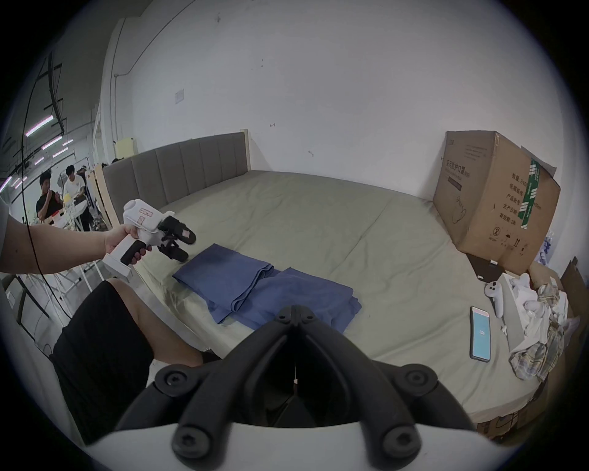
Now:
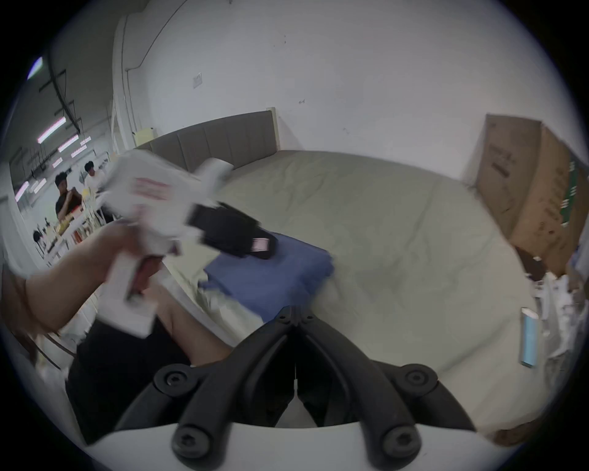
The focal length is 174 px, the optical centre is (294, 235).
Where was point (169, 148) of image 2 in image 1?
[147, 165]
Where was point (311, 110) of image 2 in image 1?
[280, 133]
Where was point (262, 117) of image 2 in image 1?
[235, 138]
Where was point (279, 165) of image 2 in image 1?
[247, 185]
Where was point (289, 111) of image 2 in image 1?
[260, 133]
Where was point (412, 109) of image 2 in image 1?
[372, 132]
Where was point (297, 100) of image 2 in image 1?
[267, 123]
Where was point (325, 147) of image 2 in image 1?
[292, 168]
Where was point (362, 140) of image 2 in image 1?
[325, 162]
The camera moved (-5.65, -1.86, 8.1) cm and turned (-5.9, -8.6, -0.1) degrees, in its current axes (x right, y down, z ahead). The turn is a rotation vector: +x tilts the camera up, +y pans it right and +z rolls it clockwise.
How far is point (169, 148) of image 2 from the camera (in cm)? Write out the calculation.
In image 1: (147, 165)
Lens distortion: too large to triangulate
Estimated depth ≈ 65.6 cm
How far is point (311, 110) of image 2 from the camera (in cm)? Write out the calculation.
In image 1: (280, 133)
Lens distortion: too large to triangulate
Estimated depth ≈ 103.5 cm
